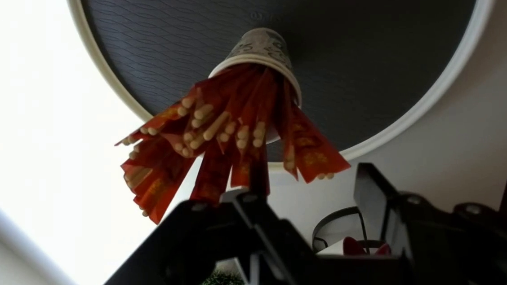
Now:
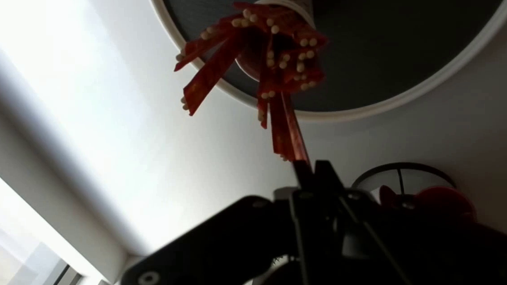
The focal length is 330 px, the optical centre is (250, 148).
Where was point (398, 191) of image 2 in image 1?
[361, 237]
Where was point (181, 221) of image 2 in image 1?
hidden
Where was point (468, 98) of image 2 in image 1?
[422, 146]
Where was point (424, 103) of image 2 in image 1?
[381, 151]
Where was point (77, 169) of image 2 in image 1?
[11, 223]
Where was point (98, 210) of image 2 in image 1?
[38, 265]
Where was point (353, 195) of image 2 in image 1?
on the gripper
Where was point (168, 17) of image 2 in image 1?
[108, 67]
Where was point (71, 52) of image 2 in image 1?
out of view
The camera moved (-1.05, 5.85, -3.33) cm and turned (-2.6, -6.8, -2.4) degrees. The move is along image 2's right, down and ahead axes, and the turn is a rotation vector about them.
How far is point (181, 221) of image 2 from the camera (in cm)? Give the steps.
Same point in image 1: hidden, so can't triangulate
Depth: about 85.3 cm
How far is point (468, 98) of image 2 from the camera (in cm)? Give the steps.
Same point in image 1: (422, 146)
Lens distortion: small
With the camera's turn undone = (422, 146) rotated by (2.6, 6.8, 2.4) degrees = (476, 139)
Shift in y = 139 - 98 = 41 px
Pixels from centre = 139 - 148 = -9 px
Depth = (focal length * move down - pixels from centre * move ahead) / shift = (330 * 5.85 - (-9) * (-3.33)) / 41 = (1930.5 - 29.97) / 41 = 1900.53 / 41 = 46.4 cm
